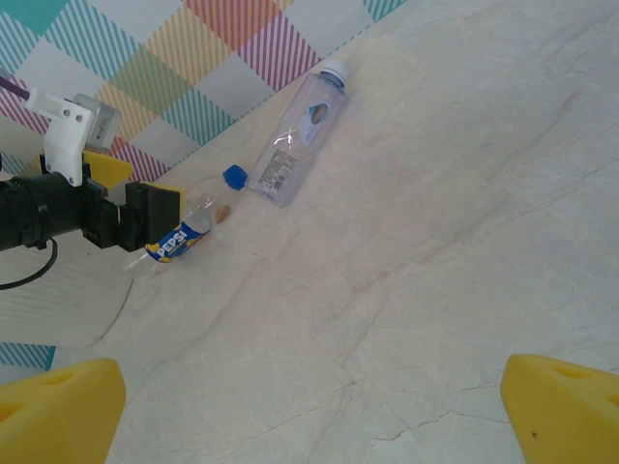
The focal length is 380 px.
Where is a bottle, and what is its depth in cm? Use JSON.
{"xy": [280, 169], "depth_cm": 42.2}
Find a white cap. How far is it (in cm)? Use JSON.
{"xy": [334, 67], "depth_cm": 43.8}
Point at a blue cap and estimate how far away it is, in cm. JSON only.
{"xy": [235, 176], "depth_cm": 48.0}
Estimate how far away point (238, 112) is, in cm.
61.9
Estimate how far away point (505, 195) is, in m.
0.30
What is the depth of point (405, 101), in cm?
40.7
